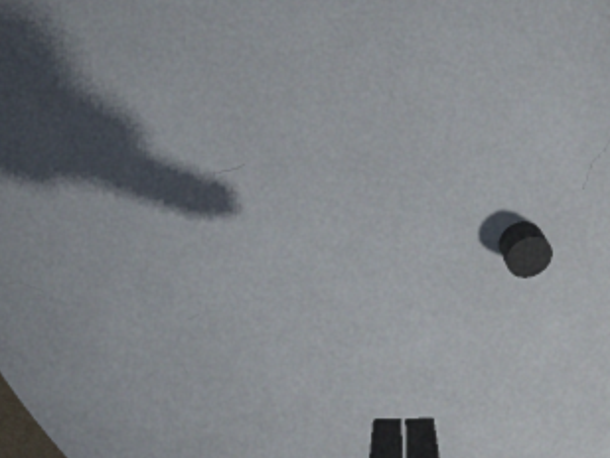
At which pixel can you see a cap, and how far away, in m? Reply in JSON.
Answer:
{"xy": [526, 249], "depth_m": 0.139}

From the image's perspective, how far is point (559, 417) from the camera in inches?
7.97

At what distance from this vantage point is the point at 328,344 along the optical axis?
7.39 inches

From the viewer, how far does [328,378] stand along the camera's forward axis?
19.9cm

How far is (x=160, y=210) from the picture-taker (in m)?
0.163

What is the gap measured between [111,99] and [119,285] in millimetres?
83

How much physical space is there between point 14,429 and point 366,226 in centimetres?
247.8

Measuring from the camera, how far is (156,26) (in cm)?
12.9

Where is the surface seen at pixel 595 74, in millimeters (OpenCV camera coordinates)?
(93, -54, 115)

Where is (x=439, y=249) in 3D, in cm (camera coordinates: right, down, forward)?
(5.0, 0.8, 15.7)

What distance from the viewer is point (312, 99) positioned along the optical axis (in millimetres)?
136

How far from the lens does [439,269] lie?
0.529 feet

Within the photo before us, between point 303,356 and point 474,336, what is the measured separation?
0.258 ft

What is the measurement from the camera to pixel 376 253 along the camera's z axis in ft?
0.529
